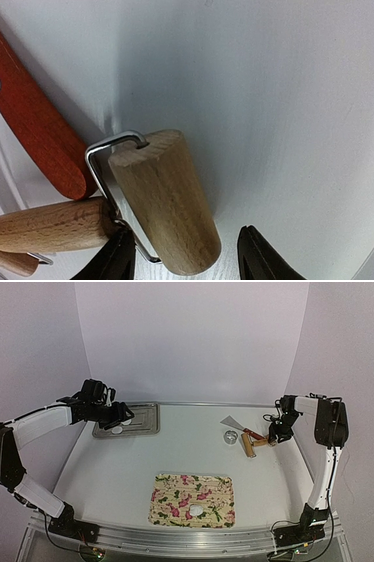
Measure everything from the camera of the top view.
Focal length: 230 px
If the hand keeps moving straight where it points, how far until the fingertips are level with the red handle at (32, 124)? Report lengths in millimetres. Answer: approx. 15mm
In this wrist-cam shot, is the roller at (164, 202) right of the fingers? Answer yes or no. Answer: no
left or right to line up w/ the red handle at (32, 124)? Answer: left
